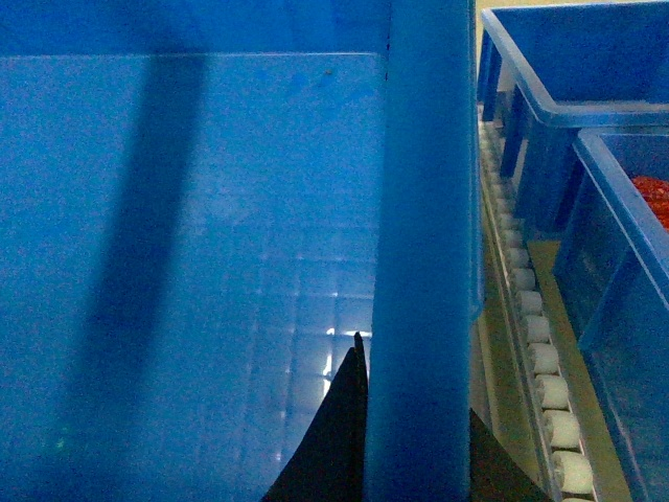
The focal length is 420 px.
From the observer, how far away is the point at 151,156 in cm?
27.9

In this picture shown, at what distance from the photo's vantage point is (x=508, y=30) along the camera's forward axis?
2.140 feet

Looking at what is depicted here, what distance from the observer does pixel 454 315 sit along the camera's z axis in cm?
6.8

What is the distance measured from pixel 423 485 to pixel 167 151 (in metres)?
0.274

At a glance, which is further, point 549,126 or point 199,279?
point 549,126

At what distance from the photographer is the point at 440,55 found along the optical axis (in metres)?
0.083

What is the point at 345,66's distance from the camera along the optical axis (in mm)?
284

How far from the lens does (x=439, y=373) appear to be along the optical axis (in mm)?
65

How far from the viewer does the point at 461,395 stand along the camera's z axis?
0.065 m

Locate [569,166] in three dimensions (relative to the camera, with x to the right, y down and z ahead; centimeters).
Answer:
(22.7, -9.2, 41.4)

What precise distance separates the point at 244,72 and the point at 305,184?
9.8 centimetres

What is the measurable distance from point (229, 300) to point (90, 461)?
0.106 meters

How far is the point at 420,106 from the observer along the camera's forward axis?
80 mm

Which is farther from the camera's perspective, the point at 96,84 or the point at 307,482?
the point at 96,84

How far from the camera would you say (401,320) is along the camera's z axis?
2.68 inches

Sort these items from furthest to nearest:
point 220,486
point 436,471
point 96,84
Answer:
point 96,84 > point 220,486 > point 436,471

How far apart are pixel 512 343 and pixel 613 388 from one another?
0.102 metres

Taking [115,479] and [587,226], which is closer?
[115,479]

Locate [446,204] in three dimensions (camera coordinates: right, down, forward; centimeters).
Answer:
(1.8, -1.0, 7.3)

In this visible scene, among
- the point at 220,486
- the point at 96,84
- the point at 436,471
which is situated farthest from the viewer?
the point at 96,84

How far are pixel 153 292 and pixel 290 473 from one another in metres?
0.208

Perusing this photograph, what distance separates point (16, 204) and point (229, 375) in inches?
7.48

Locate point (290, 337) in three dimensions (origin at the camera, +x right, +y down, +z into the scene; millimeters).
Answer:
(-29, 44, 232)
